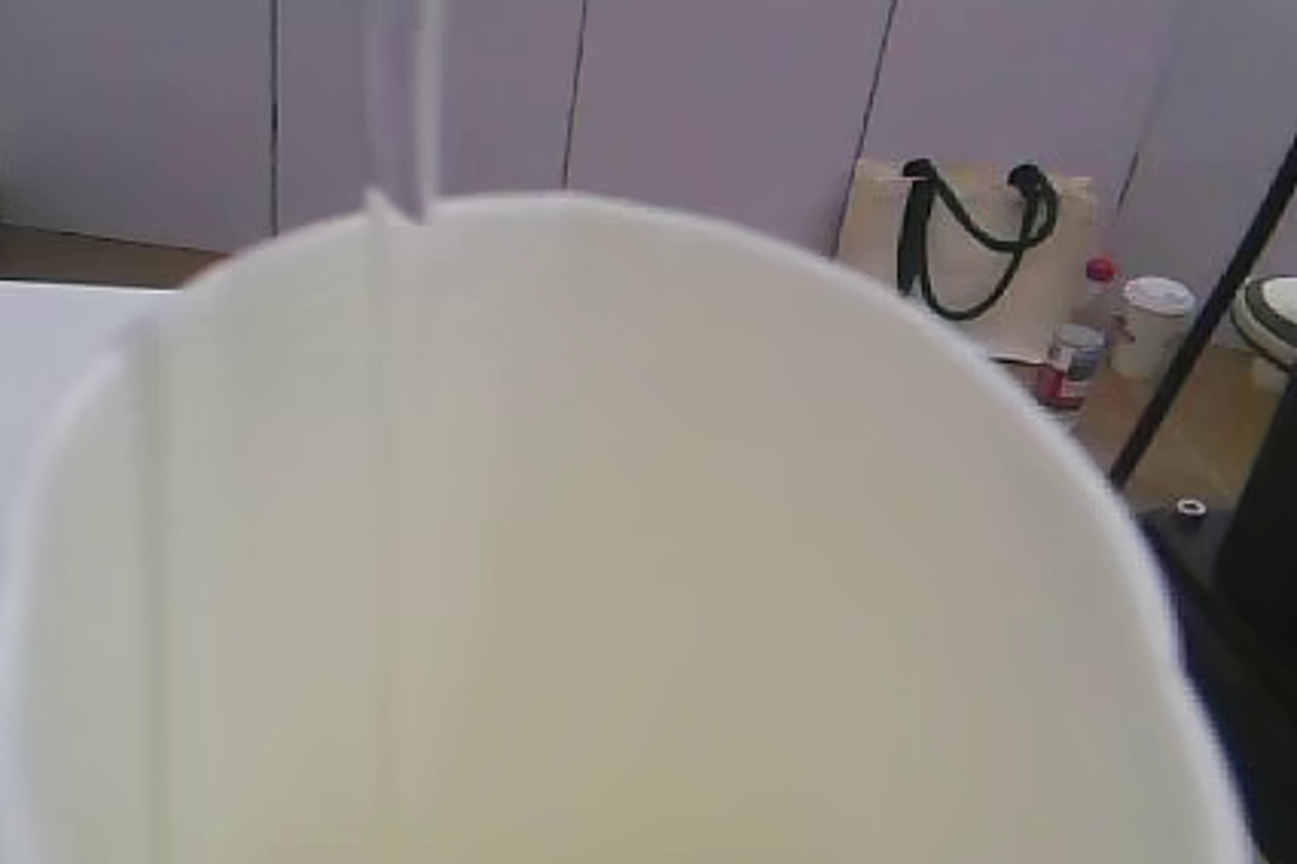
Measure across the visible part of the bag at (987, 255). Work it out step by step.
Real size ≈ 36.0 cm
Edge pixels: (845, 226), (1081, 274)
Apparent size = √((1081 − 845)² + (274 − 226)²) = 241 px
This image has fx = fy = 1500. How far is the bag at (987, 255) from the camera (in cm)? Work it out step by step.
Depth = focal length × real size ÷ apparent size = 1500 × 36.0 ÷ 241 = 224.1 cm
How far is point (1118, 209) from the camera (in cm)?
219.1
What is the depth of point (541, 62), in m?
1.985
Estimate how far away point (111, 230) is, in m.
2.087
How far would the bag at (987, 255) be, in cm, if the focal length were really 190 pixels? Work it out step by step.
Depth = focal length × real size ÷ apparent size = 190 × 36.0 ÷ 241 = 28.4 cm
